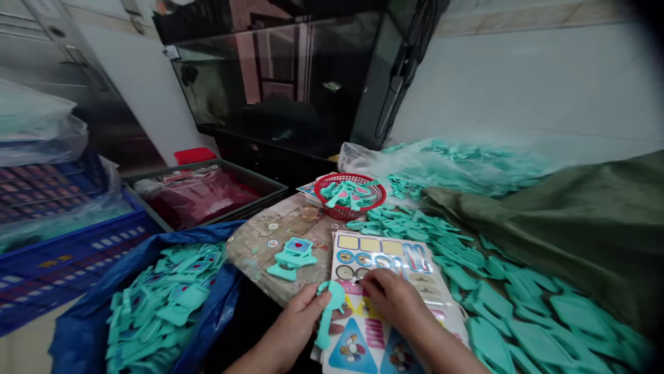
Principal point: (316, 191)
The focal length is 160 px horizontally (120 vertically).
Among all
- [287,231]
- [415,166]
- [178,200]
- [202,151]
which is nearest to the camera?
[287,231]

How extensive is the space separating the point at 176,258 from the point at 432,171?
38.95 inches

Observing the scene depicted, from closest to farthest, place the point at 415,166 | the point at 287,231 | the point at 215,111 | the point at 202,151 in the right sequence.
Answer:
the point at 287,231
the point at 415,166
the point at 215,111
the point at 202,151

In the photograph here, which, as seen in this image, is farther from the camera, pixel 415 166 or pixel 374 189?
pixel 415 166

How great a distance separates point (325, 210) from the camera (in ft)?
1.642

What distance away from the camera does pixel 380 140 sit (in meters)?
1.016

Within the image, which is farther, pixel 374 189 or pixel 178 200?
pixel 178 200

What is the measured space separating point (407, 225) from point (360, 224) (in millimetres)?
123

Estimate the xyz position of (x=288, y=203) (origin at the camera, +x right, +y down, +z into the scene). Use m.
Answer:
(-0.095, 0.054, 0.544)

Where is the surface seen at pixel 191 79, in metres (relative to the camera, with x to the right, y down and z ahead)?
(-0.759, -0.901, 0.984)

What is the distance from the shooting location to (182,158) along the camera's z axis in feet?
4.627

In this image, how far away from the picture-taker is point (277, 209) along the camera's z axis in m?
0.512

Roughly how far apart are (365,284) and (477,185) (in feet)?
2.238

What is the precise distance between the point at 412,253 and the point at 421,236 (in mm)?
67

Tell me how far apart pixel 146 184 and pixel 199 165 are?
389mm

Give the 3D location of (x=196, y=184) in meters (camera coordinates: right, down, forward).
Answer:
(-0.689, -0.055, 0.928)

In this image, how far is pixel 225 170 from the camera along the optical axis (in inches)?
50.99

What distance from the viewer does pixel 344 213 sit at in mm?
442

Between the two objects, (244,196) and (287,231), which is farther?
(244,196)

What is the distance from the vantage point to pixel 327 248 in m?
0.392

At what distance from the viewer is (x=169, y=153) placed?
1.429 metres

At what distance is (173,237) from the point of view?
0.458 metres

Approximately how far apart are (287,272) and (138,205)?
953mm
